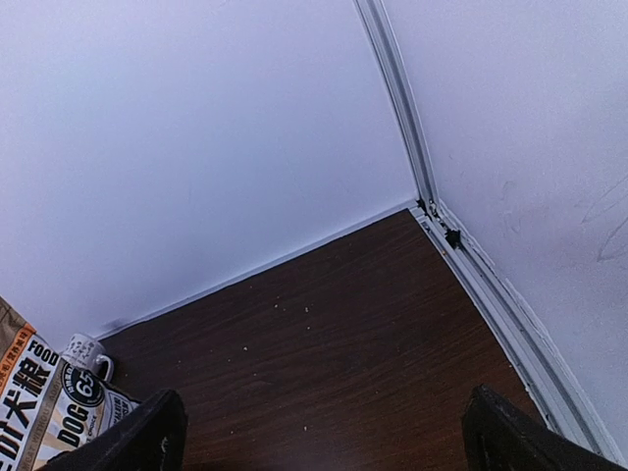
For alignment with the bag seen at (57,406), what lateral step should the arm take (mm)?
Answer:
left by 321 millimeters
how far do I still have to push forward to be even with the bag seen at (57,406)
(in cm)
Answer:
10.8 centimeters
